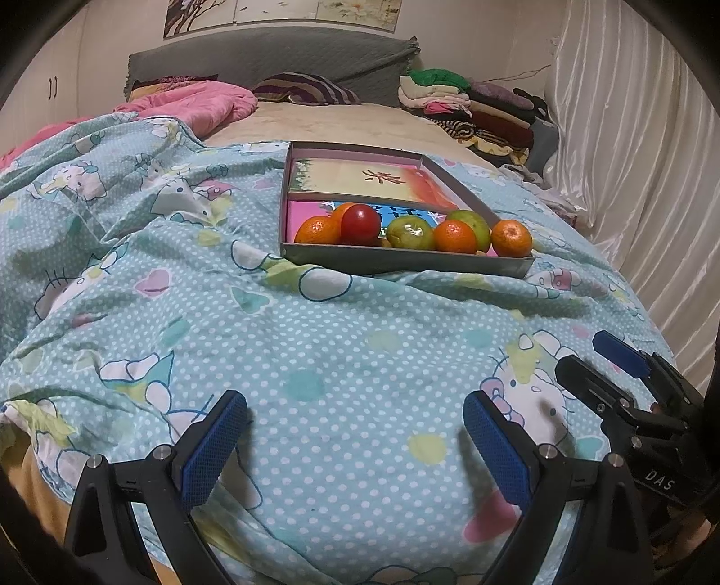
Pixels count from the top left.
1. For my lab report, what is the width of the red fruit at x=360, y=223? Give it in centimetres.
It's about 2.8 cm across.
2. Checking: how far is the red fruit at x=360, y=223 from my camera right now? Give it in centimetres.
The red fruit at x=360, y=223 sits about 17.9 cm away.
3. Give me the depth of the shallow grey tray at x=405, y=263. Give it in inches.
Looks like 7.6 in.
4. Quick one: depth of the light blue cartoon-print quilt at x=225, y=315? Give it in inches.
Maybe 5.7 in.
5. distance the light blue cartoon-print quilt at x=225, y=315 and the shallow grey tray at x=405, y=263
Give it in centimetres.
Somewhere around 12.4 cm.
